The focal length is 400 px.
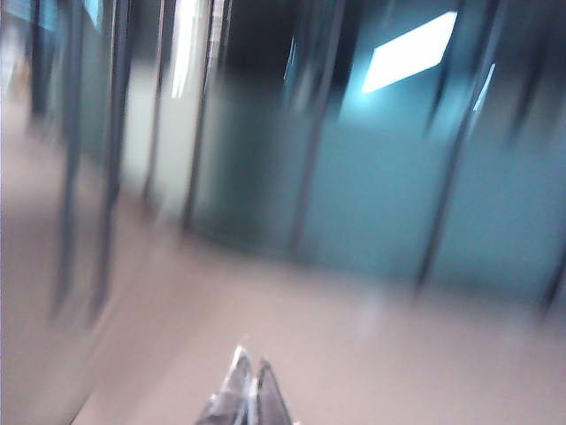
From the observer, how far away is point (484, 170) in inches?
63.86
